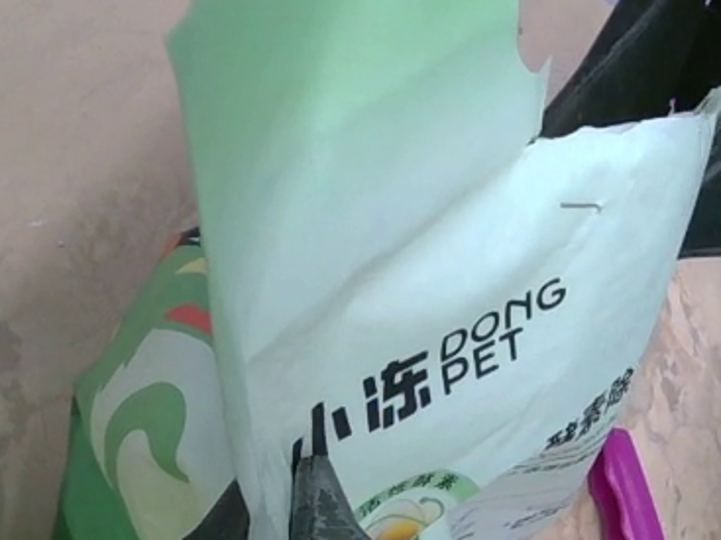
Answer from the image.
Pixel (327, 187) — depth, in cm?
11.9cm.
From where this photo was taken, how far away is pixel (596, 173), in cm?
16.4cm.
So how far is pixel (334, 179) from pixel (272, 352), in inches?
1.0in.
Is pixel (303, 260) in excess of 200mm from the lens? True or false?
False.
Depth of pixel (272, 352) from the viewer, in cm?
12.0cm.
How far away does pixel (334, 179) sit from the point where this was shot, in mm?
120mm.
